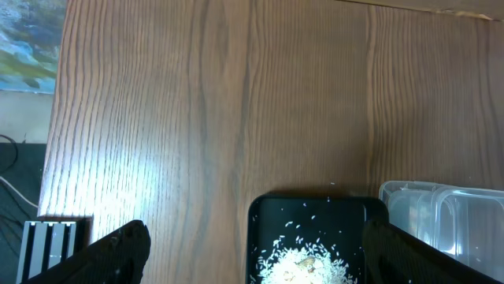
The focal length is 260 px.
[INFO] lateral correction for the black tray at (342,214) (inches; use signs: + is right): +5.1
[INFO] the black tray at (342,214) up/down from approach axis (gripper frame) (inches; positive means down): +7.2
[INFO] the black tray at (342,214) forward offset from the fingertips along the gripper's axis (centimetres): 21.7
